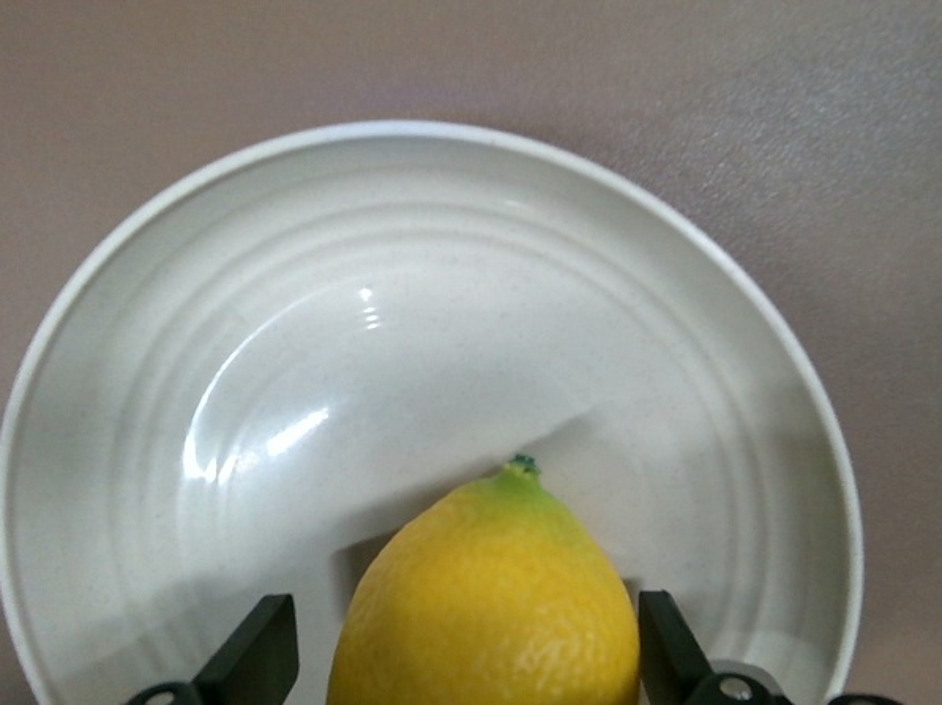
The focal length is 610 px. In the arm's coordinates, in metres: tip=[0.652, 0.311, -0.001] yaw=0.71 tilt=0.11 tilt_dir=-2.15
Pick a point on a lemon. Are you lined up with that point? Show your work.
Lemon: at (486, 623)
Going straight down, the gripper lands at: (468, 602)
Error right in the image ≈ 0.012 m
Error up in the image ≈ 0.025 m, ignoring height (the point only appears below the landing spot because of the viewpoint)
Image right, in the arm's axes = (cos(yaw), sin(yaw)) = (cos(0.71), sin(0.71)) = (0.758, 0.652)
Image up, in the arm's axes = (-sin(yaw), cos(yaw)) = (-0.652, 0.758)
Move = error right × image right + error up × image up = 0.012 × (0.758, 0.652) + 0.025 × (-0.652, 0.758) = (-0.007, 0.027) m
Target = tip + move = (0.652, 0.311) + (-0.007, 0.027) = (0.645, 0.338) m
Length of the move = √((-0.007)² + 0.027²) = 0.028 m
Lined up (within 0.02 m)? 0.028 ≥ 0.02, so no
